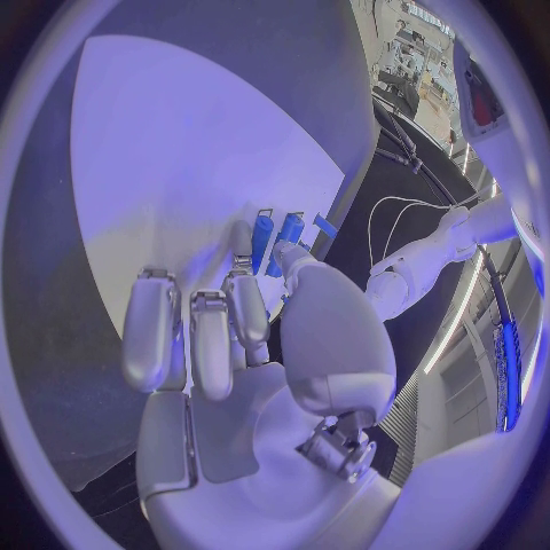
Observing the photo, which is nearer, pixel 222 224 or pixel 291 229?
pixel 222 224

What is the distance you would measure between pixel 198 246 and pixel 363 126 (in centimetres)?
37.5

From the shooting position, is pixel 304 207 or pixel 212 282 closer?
pixel 212 282

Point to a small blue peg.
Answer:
(261,240)

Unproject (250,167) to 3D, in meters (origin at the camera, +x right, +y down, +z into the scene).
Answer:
(-0.014, -0.062, 0.103)

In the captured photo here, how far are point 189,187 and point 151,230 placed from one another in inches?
1.15

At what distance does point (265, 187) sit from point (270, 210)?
2.6 centimetres

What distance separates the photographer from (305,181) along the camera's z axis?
17.3 centimetres

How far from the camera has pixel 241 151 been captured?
0.090 metres

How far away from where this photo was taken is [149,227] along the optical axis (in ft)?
0.224

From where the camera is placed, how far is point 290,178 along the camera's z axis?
0.146 metres

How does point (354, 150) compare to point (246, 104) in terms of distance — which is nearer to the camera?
point (246, 104)

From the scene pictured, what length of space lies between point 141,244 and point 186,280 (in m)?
0.046

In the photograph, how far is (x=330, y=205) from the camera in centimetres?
31.3

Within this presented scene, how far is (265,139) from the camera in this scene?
0.321 ft

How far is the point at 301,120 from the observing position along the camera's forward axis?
0.114 meters

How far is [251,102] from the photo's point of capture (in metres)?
0.075

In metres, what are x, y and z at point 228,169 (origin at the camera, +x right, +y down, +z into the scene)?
(-0.027, -0.055, 0.090)
